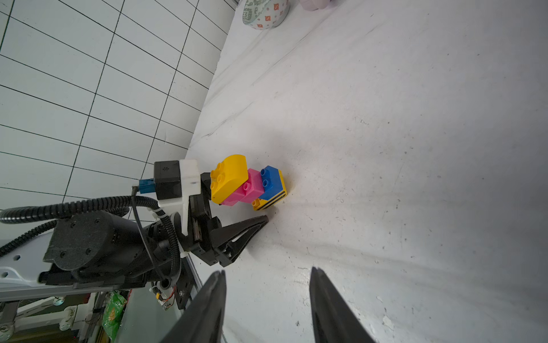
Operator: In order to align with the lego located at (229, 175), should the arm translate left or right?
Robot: left
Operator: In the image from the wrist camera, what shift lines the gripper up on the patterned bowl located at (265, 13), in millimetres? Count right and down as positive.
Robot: [-4, -172]
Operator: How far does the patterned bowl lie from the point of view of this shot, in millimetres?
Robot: 353
